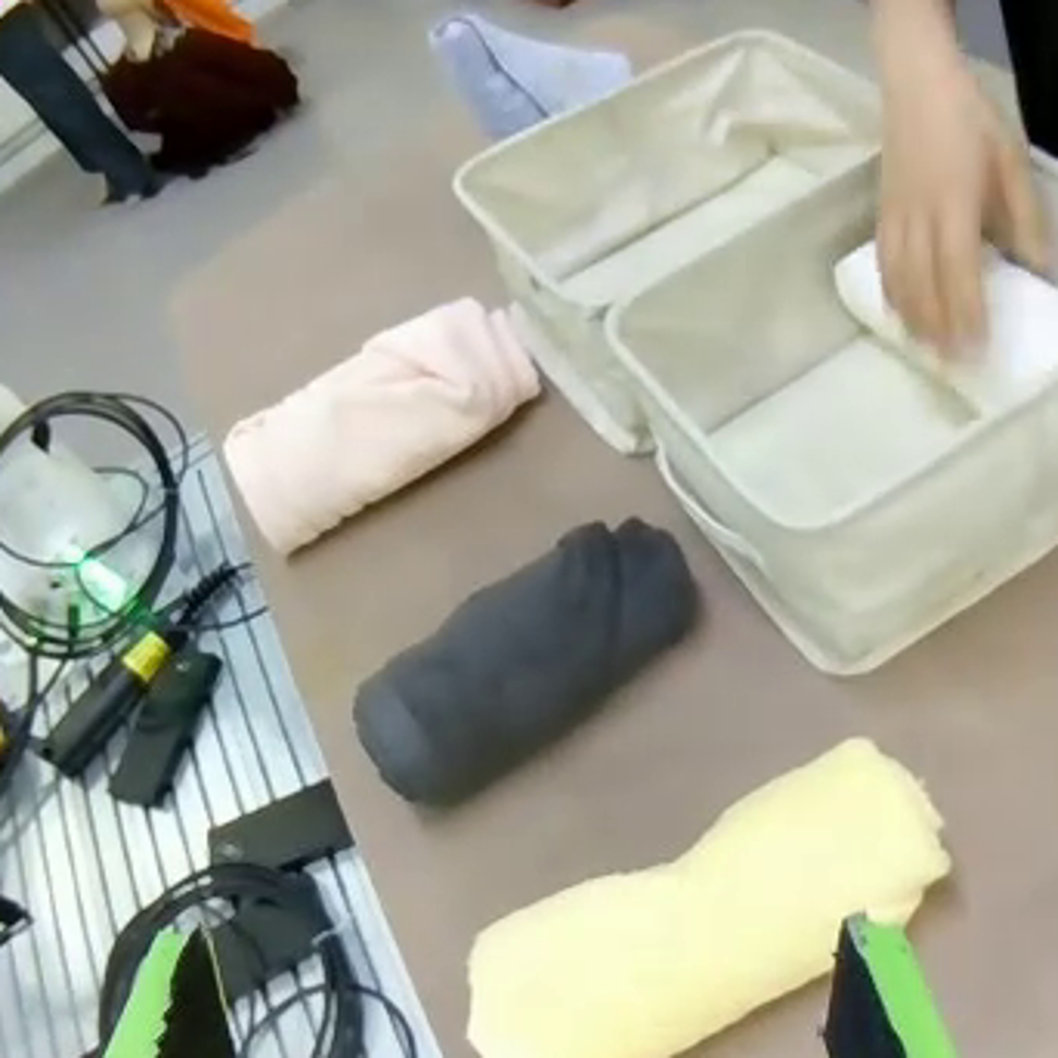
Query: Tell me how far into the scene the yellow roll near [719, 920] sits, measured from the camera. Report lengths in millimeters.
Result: 488 mm
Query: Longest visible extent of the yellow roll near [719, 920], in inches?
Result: 9.5 in
